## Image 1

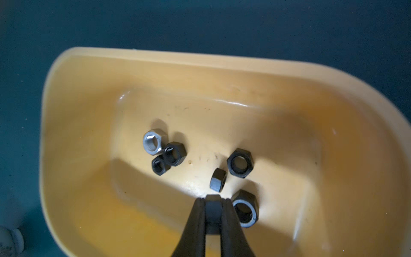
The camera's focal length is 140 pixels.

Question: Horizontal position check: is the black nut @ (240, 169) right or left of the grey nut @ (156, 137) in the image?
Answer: Right.

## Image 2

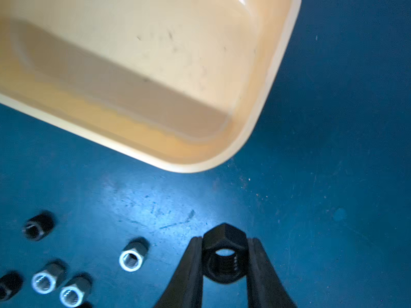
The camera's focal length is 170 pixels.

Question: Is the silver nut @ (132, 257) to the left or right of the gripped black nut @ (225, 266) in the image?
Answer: Left.

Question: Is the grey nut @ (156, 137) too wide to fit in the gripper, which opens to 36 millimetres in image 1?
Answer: No.

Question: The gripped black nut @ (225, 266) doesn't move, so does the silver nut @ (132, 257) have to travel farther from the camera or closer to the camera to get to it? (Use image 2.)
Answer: Closer.

